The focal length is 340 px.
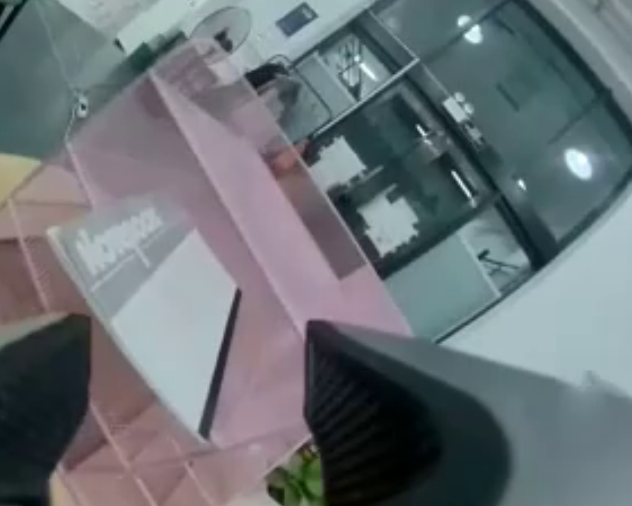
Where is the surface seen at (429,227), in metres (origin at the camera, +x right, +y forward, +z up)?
(1.185, 3.697, 0.236)

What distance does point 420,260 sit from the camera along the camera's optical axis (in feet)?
12.29

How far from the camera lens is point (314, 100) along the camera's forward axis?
3541 millimetres

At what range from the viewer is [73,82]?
1.75m

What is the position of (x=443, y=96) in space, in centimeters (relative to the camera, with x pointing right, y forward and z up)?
(145.8, 350.4, 158.0)

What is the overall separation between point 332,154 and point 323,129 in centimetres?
29.2

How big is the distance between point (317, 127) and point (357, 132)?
1.503 ft

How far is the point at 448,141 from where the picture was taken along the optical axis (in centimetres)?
359.1

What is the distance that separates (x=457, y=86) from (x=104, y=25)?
445.6 centimetres

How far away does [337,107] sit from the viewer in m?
3.67

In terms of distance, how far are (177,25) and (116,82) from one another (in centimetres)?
125.8

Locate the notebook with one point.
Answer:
[147,285]

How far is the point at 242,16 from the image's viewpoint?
279.3cm

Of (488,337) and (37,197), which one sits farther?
(488,337)

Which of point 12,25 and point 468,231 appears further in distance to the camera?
point 468,231

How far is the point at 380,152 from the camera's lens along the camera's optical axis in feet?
12.10

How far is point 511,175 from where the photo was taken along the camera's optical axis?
11.539ft

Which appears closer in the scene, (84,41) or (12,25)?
(12,25)
